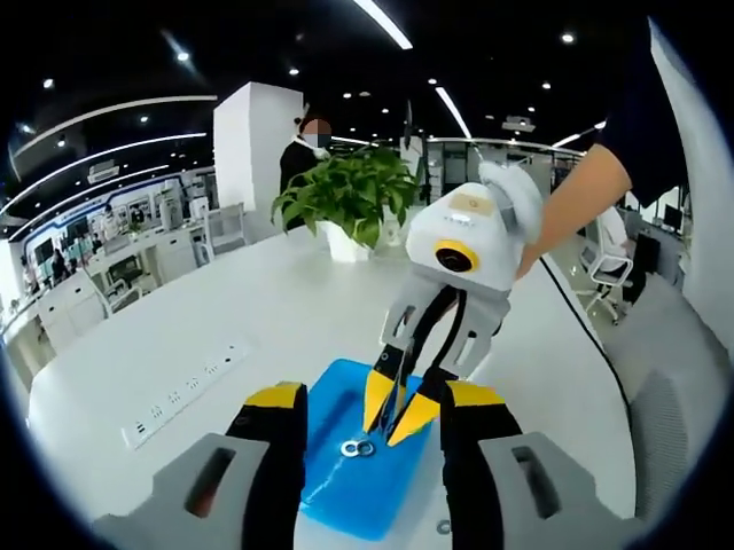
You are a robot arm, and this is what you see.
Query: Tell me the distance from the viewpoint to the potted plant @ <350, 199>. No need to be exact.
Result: 56 centimetres
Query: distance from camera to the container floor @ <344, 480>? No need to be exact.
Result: 16 centimetres
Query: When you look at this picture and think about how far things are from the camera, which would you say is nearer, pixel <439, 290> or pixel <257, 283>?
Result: Pixel <439, 290>
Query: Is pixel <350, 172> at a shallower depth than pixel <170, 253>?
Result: Yes
